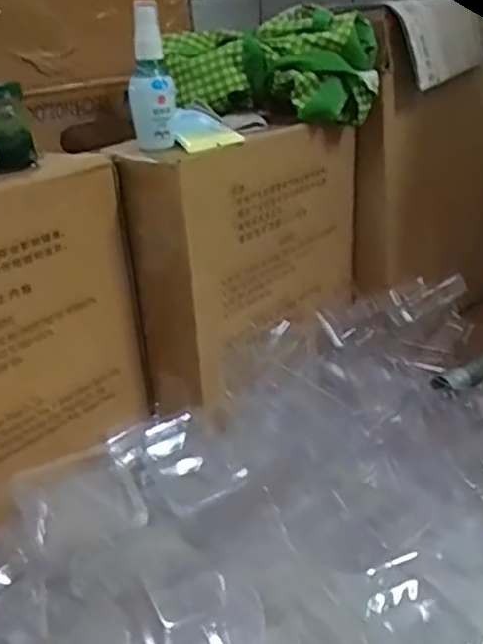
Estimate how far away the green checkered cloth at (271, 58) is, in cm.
70.4
